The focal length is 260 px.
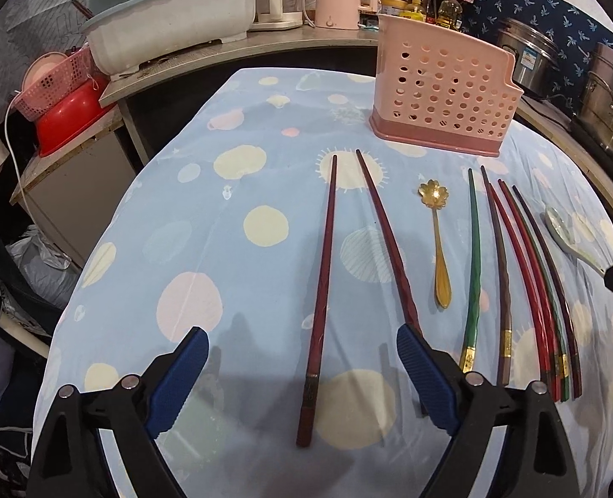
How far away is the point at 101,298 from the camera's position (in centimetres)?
14.7

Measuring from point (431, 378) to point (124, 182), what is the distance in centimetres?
65.8

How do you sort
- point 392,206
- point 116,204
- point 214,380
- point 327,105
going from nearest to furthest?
1. point 214,380
2. point 392,206
3. point 327,105
4. point 116,204

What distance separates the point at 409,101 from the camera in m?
0.229

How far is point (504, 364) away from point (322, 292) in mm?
136

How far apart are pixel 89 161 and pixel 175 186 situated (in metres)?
0.412

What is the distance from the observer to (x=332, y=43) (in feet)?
1.444

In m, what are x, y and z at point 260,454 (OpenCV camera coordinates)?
(-0.023, 0.104, 0.100)

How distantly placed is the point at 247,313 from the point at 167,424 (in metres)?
0.090

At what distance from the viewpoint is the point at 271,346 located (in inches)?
5.43

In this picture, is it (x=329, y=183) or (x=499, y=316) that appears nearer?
(x=499, y=316)

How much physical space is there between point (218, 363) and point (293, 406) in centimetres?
4.8

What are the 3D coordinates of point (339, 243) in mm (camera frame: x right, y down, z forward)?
(23, -4, 182)

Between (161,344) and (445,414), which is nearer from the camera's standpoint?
(445,414)

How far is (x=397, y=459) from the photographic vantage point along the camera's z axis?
9.7 cm

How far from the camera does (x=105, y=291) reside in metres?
0.151

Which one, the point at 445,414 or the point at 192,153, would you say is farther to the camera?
the point at 192,153

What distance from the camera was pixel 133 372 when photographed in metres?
0.119

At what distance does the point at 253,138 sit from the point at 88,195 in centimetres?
49.2

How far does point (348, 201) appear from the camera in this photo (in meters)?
0.206

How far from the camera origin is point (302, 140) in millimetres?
258

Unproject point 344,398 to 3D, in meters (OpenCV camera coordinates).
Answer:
(0.021, 0.079, 0.120)

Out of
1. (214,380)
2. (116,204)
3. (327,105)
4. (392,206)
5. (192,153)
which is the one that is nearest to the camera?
(214,380)
